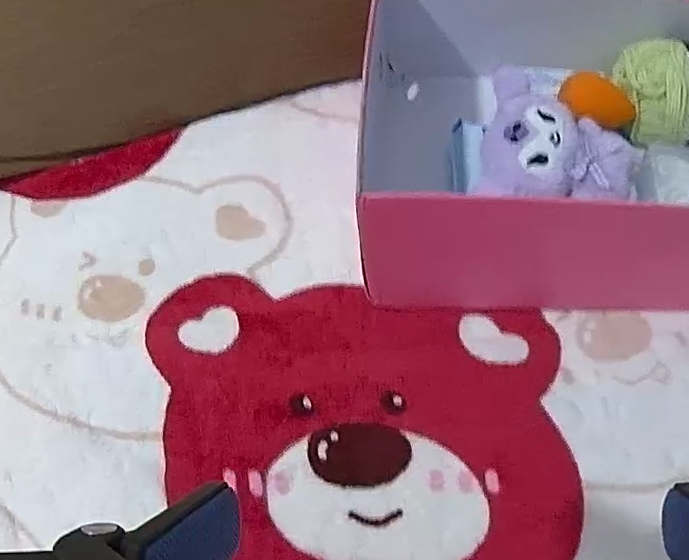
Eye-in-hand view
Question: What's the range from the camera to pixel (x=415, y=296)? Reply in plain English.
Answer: Pixel (x=415, y=296) sits 0.378 m from the camera.

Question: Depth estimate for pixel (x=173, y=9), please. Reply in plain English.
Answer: The distance from the camera to pixel (x=173, y=9) is 0.422 m.

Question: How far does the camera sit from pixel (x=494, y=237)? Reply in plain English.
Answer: Pixel (x=494, y=237) lies at roughly 0.318 m from the camera.

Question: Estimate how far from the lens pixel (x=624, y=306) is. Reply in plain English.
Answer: The z-distance from the camera to pixel (x=624, y=306) is 0.370 m.

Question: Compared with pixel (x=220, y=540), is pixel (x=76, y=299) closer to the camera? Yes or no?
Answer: no

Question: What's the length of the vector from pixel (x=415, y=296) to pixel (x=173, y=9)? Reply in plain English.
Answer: The distance of pixel (x=415, y=296) from pixel (x=173, y=9) is about 0.258 m.

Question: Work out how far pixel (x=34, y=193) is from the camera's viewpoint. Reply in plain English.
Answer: Relative to the camera, pixel (x=34, y=193) sits at a depth of 0.471 m.

